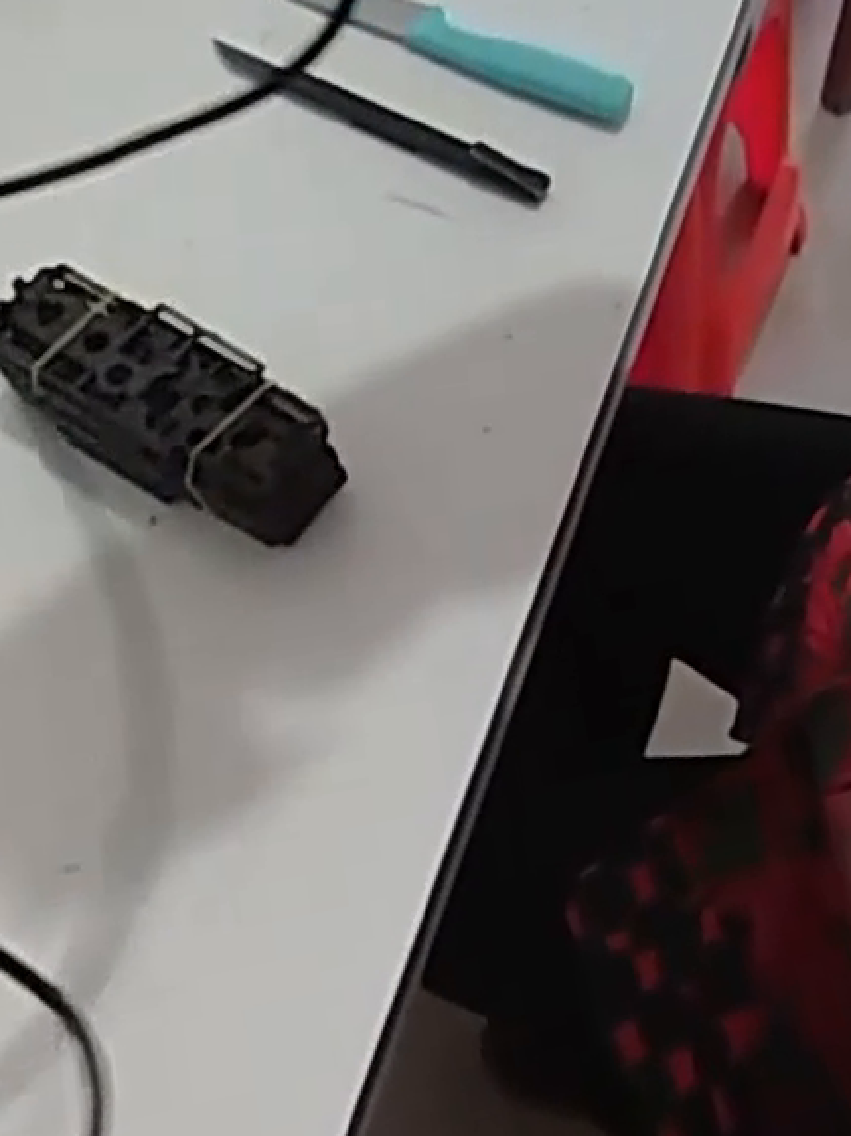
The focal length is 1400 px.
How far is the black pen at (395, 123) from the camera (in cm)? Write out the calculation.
Edge pixels: (216, 51), (548, 194)
Physical size across the line of sight ≈ 14.4 cm
Apparent size = sqrt((548 - 216)^2 + (194 - 51)^2) = 361 px
Distance = focal length * physical size / apparent size = 1400 * 14.4 / 361 = 55.8 cm
